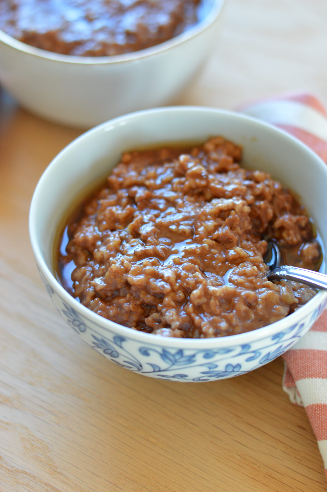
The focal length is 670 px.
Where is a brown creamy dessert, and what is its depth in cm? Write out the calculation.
Location: (186, 245)
Edge pixels: (60, 247), (316, 243)
Size in pixels = sqrt((316 - 60)^2 + (247 - 243)^2) = 256 px
True size ≈ 10.0 cm
Depth = focal length * true size / size in pixels = 670 * 10.0 / 256 = 26.2 cm
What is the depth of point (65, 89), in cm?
31.1
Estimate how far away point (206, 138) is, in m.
0.30
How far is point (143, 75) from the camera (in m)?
0.31
